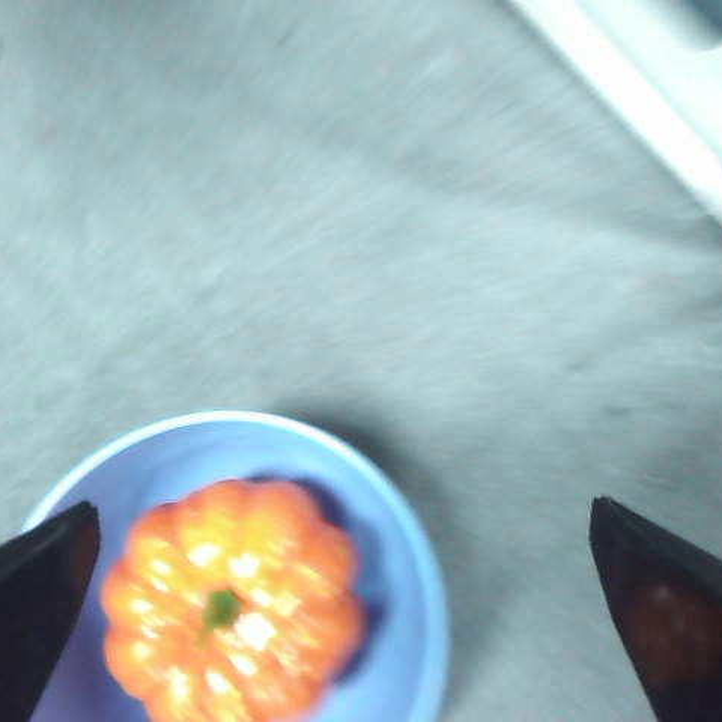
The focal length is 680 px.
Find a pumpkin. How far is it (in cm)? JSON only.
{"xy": [235, 615], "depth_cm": 19.9}
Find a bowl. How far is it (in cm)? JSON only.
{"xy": [172, 458], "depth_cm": 22.9}
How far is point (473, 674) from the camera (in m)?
0.255
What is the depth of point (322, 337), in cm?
27.3
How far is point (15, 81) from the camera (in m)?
0.282
